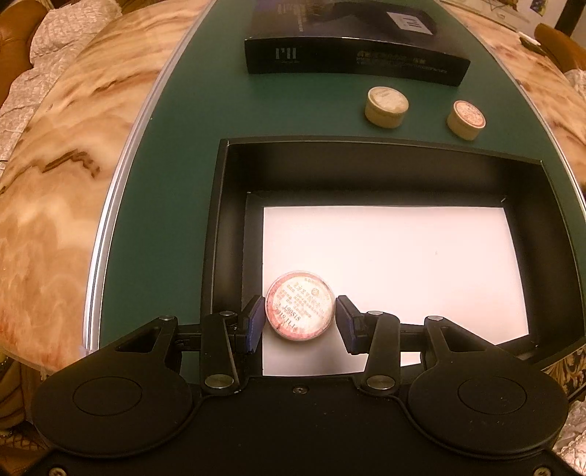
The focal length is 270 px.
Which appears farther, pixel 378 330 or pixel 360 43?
pixel 360 43

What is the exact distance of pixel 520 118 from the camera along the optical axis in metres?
0.27

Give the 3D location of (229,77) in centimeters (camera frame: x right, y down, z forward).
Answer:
(-7.9, -18.1, 26.8)

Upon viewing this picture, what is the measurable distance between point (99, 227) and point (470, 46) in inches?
24.50

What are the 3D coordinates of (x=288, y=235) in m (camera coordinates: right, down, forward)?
(-0.008, -0.001, 0.193)

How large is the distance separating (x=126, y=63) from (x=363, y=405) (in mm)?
524

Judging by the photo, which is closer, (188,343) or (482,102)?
(188,343)

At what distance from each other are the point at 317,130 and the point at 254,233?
4.43 inches

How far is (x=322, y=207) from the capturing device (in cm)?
20.1

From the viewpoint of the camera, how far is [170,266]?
0.19 metres

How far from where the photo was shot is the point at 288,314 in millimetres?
140

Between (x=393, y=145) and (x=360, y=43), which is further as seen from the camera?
(x=360, y=43)

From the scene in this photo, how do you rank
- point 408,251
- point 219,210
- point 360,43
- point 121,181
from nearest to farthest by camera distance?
point 219,210, point 408,251, point 121,181, point 360,43

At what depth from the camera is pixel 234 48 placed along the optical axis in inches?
11.67

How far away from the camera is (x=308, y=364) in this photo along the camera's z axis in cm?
16.0

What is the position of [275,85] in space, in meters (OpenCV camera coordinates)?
(-0.025, -0.161, 0.261)

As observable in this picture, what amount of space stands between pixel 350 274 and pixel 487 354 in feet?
0.40

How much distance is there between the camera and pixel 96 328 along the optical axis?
0.16m

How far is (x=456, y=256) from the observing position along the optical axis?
0.19m

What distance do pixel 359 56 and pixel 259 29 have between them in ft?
0.37

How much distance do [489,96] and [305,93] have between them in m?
0.27

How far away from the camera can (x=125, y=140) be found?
24.9 cm

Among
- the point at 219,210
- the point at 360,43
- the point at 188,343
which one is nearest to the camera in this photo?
the point at 188,343
